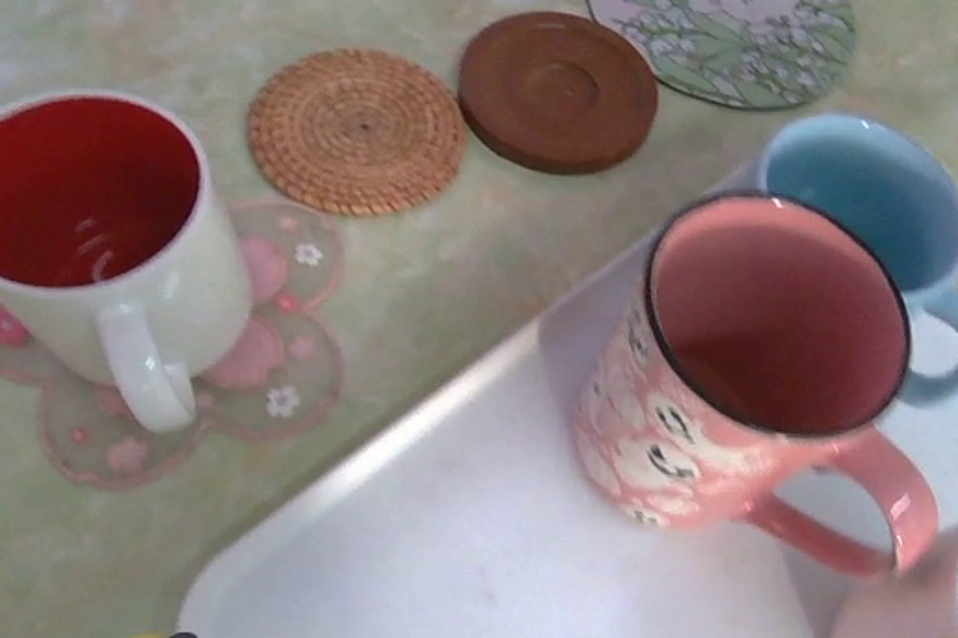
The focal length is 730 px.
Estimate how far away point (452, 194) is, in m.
0.367
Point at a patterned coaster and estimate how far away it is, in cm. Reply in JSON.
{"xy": [715, 19], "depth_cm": 44.7}
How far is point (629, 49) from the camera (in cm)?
41.3
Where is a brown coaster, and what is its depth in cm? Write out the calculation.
Location: (557, 88)
Endpoints: (458, 93), (657, 93)
Span in pixels = 657 − 458 = 199 px
Physical span ≈ 11.0 cm
Distance = focal length × physical span / span in pixels = 730 × 11.0 / 199 = 40.4 cm
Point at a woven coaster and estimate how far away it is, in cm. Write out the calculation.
Location: (356, 131)
Endpoints: (246, 132), (465, 132)
Span in pixels = 465 − 246 = 219 px
Physical span ≈ 10.8 cm
Distance = focal length × physical span / span in pixels = 730 × 10.8 / 219 = 36.0 cm
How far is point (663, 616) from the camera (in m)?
0.297
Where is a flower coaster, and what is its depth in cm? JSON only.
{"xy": [278, 354], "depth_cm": 31.7}
